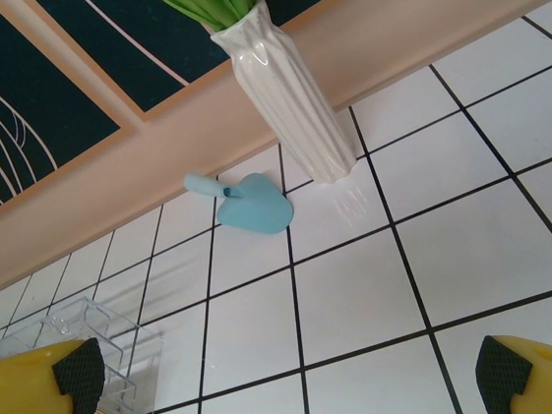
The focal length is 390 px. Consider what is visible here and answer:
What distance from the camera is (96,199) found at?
2.005 ft

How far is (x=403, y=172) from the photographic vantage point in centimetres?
36.3

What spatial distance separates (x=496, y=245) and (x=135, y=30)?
42.6 centimetres

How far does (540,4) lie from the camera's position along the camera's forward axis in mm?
410

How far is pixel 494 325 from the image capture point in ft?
0.797

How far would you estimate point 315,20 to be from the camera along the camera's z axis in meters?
0.444

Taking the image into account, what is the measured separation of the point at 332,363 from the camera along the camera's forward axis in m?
0.286

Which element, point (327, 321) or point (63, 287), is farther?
point (63, 287)

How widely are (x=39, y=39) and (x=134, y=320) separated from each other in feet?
1.110

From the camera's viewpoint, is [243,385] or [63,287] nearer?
[243,385]

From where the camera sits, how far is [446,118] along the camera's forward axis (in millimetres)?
376

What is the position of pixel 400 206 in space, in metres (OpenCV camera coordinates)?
(0.110, -0.001, 0.341)

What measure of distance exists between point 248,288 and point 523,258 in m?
0.232

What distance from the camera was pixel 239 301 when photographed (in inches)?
14.70

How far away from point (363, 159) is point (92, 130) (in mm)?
365

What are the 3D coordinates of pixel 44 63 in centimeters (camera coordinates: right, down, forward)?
(-27.5, -17.1, 46.5)

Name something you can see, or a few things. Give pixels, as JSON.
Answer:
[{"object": "box", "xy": [115, 392]}]
